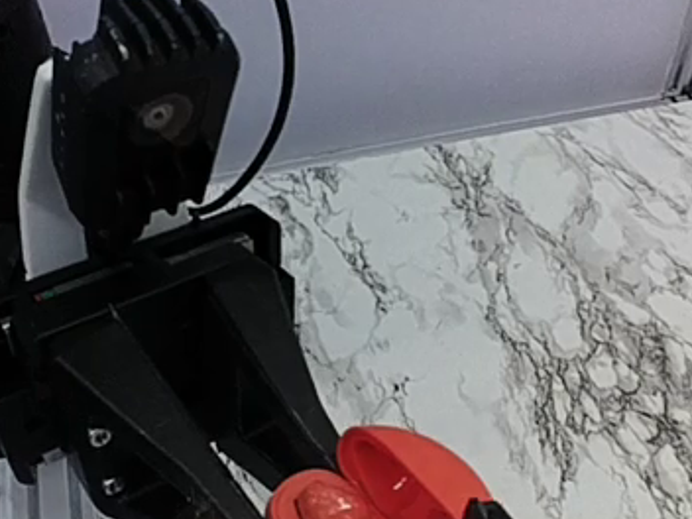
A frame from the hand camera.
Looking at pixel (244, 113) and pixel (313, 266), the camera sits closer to pixel (313, 266).
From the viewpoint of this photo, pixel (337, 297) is 52.8 cm away.
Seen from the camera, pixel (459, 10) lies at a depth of 63.9 cm.
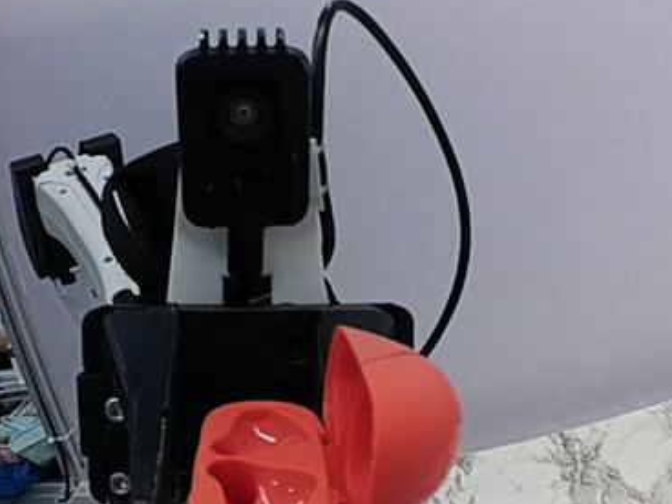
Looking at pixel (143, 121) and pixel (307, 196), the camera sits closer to pixel (307, 196).
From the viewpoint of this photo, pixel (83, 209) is 41.8 cm away.
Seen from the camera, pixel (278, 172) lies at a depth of 17.1 cm.
